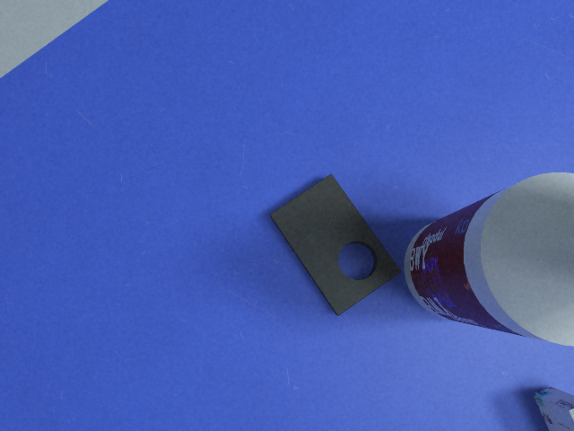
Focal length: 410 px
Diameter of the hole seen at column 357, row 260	1.0 inches
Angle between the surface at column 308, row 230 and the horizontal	0 degrees
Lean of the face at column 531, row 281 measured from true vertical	32 degrees
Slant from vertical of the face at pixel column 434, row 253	0 degrees
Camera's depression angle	80 degrees
